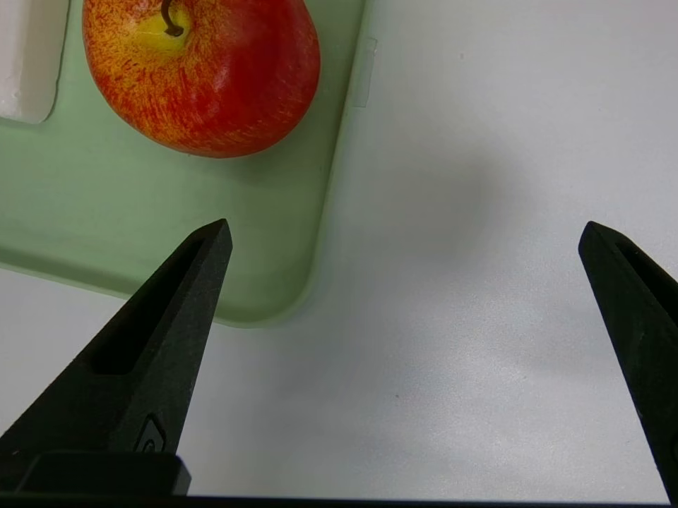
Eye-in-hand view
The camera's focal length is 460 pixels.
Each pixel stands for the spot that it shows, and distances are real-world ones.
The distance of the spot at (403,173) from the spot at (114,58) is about 11.9 cm.
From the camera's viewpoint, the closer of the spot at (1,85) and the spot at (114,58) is the spot at (114,58).
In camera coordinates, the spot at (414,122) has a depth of 20.5 cm.
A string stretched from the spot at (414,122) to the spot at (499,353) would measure 11.3 cm.
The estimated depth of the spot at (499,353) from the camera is 20.6 cm.
